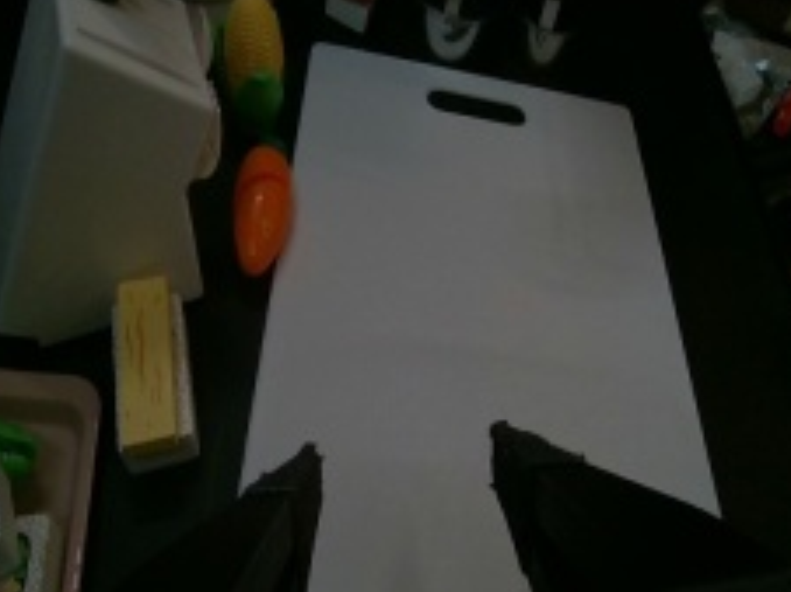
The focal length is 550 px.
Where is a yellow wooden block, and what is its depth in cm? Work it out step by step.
Location: (145, 345)
Endpoints: (117, 366), (173, 366)
Apparent span = 173 - 117 = 56 px
Physical span ≈ 2.8 cm
Depth = focal length * physical span / apparent span = 550 * 2.8 / 56 = 27.5 cm
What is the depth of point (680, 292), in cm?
40.1
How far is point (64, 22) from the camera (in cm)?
22.3
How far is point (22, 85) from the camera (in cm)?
26.5
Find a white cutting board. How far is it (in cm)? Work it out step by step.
Location: (439, 278)
Endpoints: (263, 345), (698, 418)
Apparent span = sqrt((698 - 263)^2 + (418 - 345)^2) = 441 px
Physical span ≈ 28.1 cm
Depth = focal length * physical span / apparent span = 550 * 28.1 / 441 = 35.0 cm
